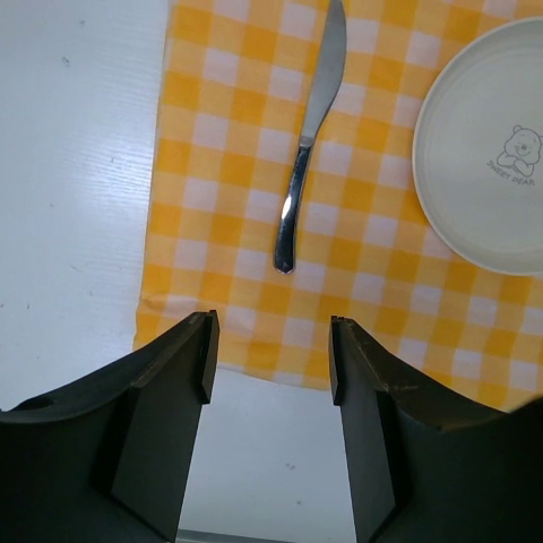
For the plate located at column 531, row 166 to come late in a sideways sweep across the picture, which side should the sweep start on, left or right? left
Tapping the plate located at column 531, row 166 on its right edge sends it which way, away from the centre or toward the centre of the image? toward the centre
